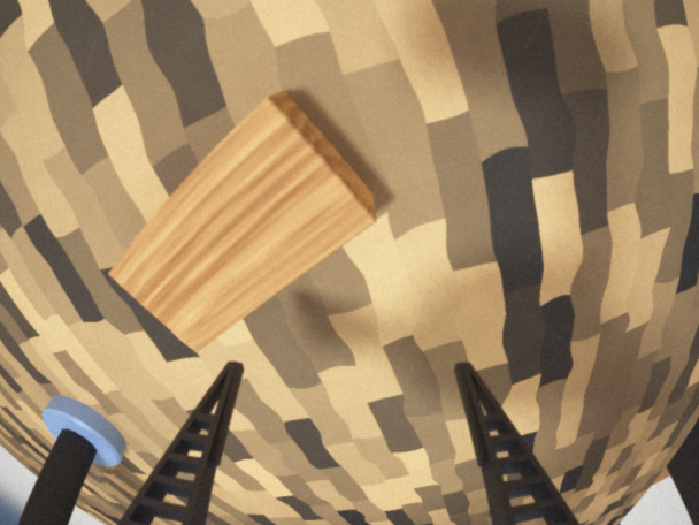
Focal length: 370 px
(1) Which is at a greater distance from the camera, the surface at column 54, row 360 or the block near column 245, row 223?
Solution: the surface at column 54, row 360
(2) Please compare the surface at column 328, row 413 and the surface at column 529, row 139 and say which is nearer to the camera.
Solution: the surface at column 529, row 139
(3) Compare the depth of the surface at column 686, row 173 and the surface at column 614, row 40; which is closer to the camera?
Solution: the surface at column 614, row 40
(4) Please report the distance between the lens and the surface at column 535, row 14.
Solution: about 113 mm
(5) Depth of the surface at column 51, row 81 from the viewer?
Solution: about 123 mm
